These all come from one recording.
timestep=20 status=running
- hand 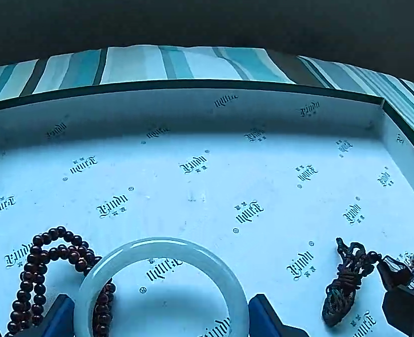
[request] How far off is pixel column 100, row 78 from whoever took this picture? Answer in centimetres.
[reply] 30.8 cm
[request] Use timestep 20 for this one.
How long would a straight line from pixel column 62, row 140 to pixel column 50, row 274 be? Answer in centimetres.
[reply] 11.2 cm
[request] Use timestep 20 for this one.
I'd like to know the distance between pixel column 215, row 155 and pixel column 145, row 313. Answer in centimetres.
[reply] 11.7 cm
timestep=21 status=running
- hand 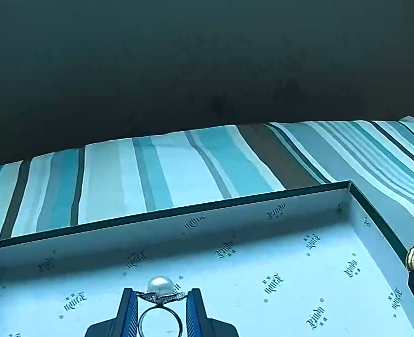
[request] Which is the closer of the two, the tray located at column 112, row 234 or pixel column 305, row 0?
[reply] The tray located at column 112, row 234
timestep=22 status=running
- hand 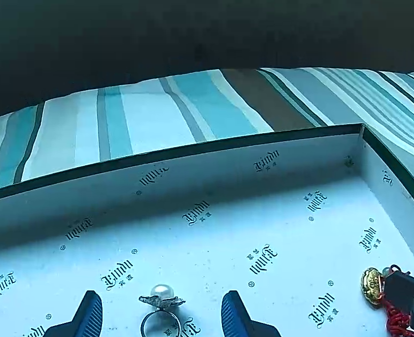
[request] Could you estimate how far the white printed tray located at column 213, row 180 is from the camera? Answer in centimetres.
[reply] 19.2 cm
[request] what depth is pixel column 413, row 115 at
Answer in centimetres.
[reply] 33.6 cm
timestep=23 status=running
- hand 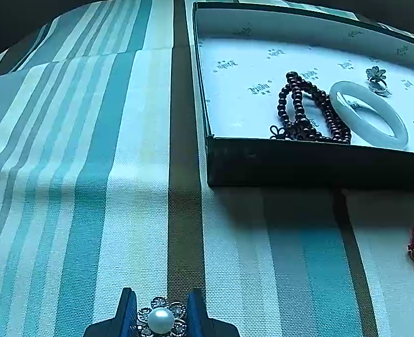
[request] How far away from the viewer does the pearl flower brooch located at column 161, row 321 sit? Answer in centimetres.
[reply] 11.1 cm
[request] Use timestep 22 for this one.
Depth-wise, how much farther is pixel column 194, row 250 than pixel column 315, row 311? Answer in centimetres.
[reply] 2.7 cm
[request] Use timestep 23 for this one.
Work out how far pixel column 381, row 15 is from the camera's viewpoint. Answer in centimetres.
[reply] 68.3 cm
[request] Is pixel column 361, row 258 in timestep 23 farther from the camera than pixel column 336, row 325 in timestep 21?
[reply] No
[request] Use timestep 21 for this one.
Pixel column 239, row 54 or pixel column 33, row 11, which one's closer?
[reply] Pixel column 33, row 11
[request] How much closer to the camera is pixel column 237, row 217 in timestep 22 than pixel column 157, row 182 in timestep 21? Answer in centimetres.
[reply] 13.9 cm
